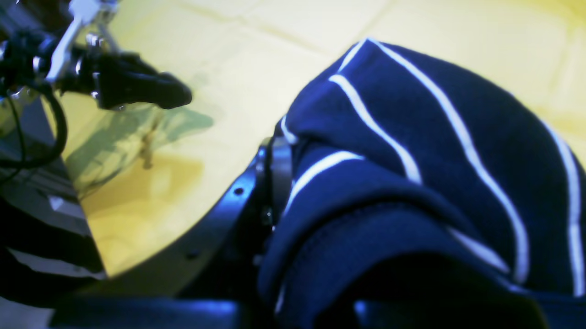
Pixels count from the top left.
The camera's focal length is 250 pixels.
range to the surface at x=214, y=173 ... 12.3 inches
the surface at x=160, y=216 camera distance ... 11.9 inches
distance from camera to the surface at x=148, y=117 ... 15.5 inches
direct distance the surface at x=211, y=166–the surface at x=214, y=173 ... 0.5 inches
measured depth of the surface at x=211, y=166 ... 12.5 inches
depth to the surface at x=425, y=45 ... 12.1 inches
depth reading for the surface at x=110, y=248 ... 11.9 inches
